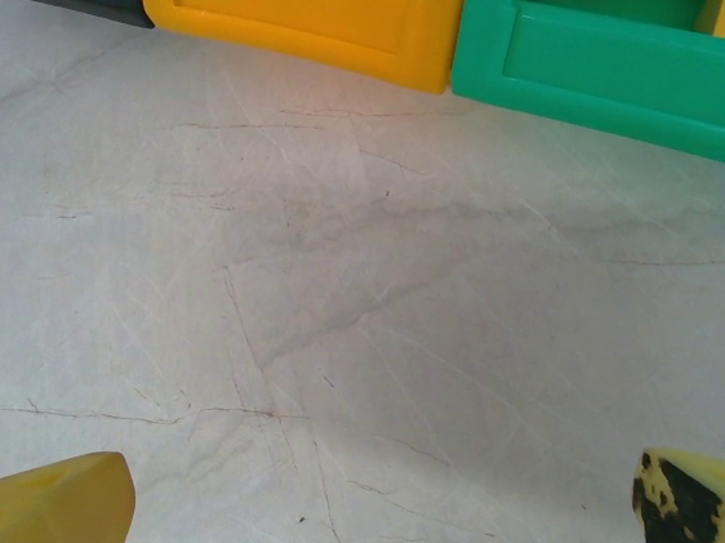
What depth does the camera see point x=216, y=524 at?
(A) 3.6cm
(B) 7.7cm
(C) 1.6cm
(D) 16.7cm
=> (D) 16.7cm
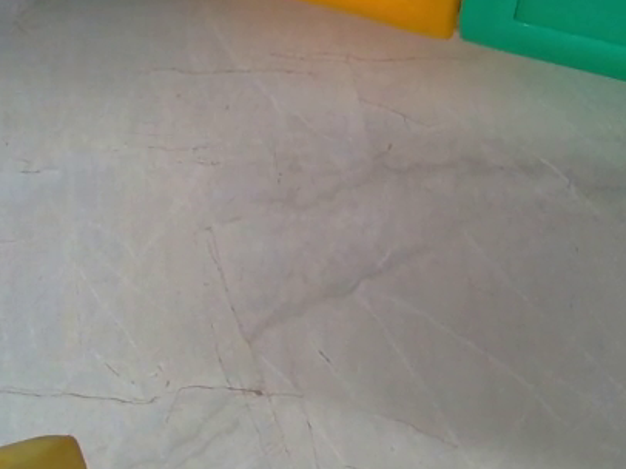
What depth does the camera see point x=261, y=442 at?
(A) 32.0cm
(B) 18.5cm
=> (B) 18.5cm
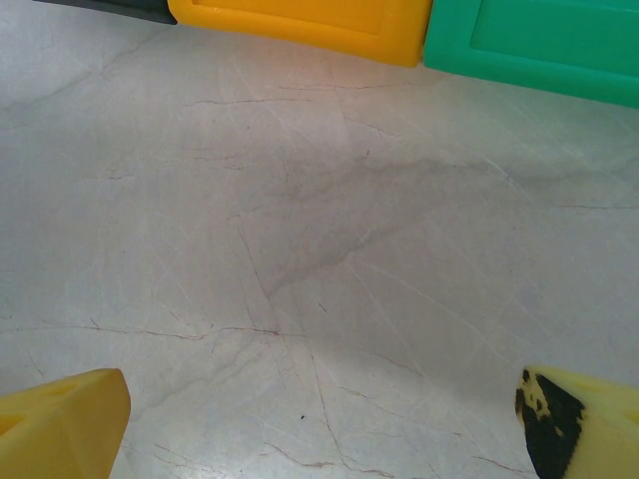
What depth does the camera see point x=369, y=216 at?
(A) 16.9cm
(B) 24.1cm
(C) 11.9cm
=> (A) 16.9cm
